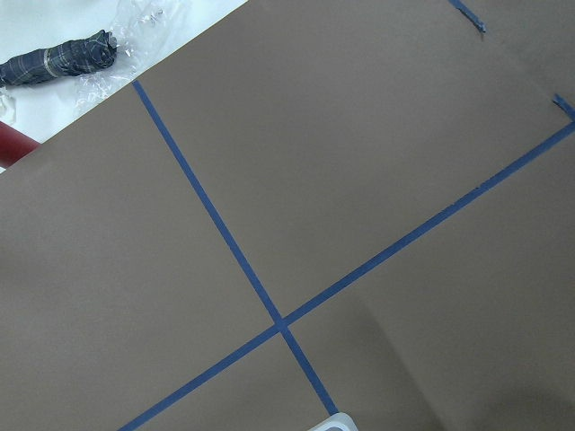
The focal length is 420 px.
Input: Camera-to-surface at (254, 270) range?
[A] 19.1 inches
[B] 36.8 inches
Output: A
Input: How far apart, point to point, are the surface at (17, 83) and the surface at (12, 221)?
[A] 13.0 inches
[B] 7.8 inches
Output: A
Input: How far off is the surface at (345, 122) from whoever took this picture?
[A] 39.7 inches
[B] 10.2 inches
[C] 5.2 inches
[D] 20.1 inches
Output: D
